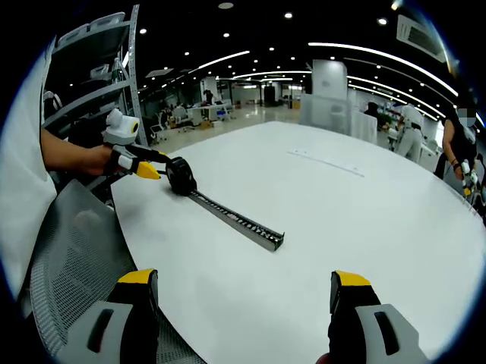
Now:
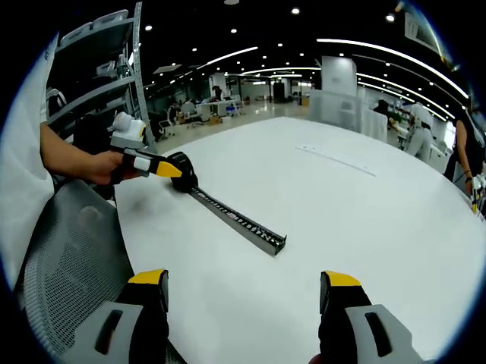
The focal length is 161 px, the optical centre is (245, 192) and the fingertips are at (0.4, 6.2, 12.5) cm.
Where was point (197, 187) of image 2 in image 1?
[197, 191]
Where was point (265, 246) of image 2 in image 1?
[265, 243]
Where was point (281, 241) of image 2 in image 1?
[279, 238]
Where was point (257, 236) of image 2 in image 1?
[256, 234]
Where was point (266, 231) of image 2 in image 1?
[265, 229]
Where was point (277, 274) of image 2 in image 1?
[276, 270]
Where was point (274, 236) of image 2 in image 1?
[273, 233]
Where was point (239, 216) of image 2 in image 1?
[239, 217]
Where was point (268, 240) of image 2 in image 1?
[267, 237]
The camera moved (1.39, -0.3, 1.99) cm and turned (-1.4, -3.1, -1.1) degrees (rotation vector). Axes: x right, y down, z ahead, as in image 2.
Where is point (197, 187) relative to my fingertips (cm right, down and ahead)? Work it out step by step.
Same point in image 1: (197, 191)
Lens distortion: small
Without the rotation = (197, 191) rotated by (1.4, 3.1, 1.1) degrees = (206, 186)
Parallax in x = 206 - 197 = 9 px, too small to triangulate
Estimated depth ≈ 35.8 cm
Right of the camera ≈ -10.9 cm
Down from the camera ≈ -1.1 cm
Offset = (right, down, depth) - fingertips = (-10.9, -1.1, 35.8) - (0.4, 6.2, 12.5) = (-11.3, -7.3, 23.3) cm
Is that point where the fingertips would close? no
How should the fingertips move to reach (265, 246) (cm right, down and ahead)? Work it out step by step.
Same point in image 1: (265, 243)
Lens distortion: small
Without the rotation = (265, 243) rotated by (1.4, 3.1, 1.1) degrees = (273, 240)
Parallax in x = 273 - 265 = 8 px, too small to triangulate
Estimated depth ≈ 21.7 cm
Right of the camera ≈ 2.8 cm
Down from the camera ≈ 7.6 cm
Offset = (right, down, depth) - fingertips = (2.8, 7.6, 21.7) - (0.4, 6.2, 12.5) = (2.4, 1.4, 9.2) cm
Is that point where the fingertips would close? no
